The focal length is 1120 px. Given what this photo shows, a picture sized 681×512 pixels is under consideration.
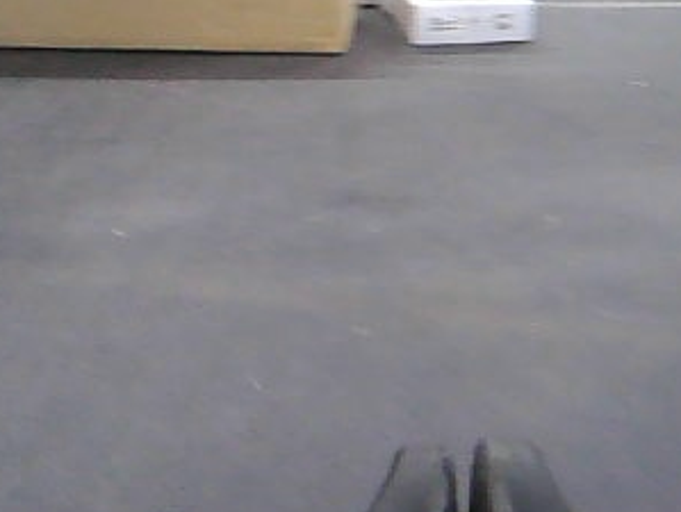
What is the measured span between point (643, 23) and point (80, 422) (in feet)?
3.505

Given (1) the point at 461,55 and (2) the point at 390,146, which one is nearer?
(2) the point at 390,146

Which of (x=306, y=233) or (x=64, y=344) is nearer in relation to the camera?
(x=64, y=344)

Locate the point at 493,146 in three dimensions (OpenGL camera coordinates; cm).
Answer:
(12.2, 8.8, -89.8)

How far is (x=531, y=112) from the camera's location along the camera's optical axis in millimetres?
998

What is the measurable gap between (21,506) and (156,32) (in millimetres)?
853

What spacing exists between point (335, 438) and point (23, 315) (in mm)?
216

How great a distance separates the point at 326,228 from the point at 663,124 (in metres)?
0.377

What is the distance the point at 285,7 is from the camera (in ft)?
4.007

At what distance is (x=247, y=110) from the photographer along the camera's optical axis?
3.347 feet

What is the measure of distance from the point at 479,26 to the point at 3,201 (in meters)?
0.658

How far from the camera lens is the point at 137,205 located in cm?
78.4

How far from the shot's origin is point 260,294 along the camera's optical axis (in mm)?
640

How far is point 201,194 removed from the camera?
80.7cm

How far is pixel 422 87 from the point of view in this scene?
1098 millimetres

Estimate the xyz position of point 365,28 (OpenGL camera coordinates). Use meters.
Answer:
(0.031, 0.280, -1.384)

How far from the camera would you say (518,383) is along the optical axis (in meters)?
0.533

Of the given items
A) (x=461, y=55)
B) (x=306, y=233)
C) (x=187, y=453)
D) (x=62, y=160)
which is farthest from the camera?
(x=461, y=55)

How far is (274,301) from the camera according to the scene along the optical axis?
0.633 metres

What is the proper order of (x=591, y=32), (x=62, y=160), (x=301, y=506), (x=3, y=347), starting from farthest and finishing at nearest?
(x=591, y=32) > (x=62, y=160) > (x=3, y=347) > (x=301, y=506)

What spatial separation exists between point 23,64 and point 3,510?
32.43 inches

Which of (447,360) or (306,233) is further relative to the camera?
(306,233)

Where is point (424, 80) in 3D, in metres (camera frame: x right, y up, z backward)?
(0.084, 0.175, -1.119)
